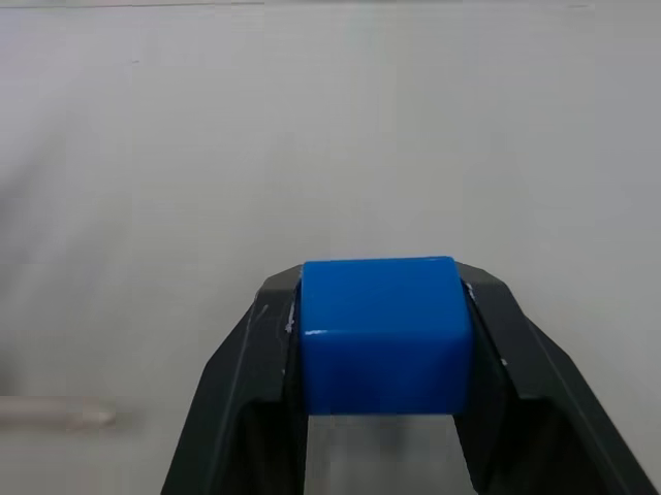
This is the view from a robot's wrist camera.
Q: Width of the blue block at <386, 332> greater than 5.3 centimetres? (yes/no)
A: no
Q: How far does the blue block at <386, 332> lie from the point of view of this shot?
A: I'd say 6.5 centimetres.
